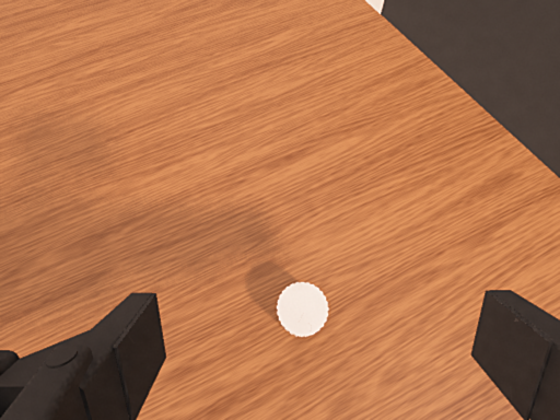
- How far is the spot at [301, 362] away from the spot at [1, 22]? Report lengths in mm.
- roughly 437 mm
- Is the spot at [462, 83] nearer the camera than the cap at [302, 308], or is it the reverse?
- the cap at [302, 308]
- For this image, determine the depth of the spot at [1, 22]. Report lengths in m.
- roughly 0.299 m
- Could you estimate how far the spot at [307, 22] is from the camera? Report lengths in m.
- roughly 0.276 m
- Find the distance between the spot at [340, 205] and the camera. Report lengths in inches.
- roughly 7.6 in
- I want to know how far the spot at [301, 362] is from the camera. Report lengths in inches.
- roughly 6.1 in
